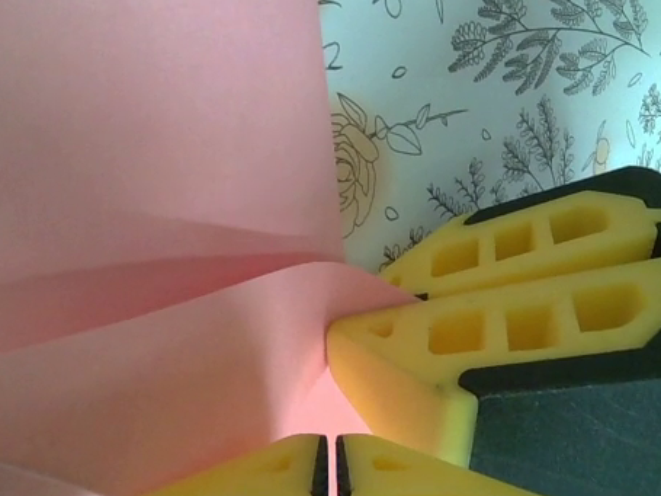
Please identify which of point (x=416, y=242) and point (x=41, y=156) is nearest the camera.
point (x=41, y=156)
how far away is point (x=628, y=287) from the camera in this shot
I need it in m. No need to be exact. Leave out the unit.
0.09
What's the range from the camera to point (x=552, y=429) (m)? No need to be exact. Leave out the unit.
0.08
what depth is point (x=629, y=345) at
I need it in m. No need to be exact. Leave out the unit.
0.08
How far away from the viewer does point (x=34, y=406) sit (m)? No need to be exact. Leave out the unit.
0.07
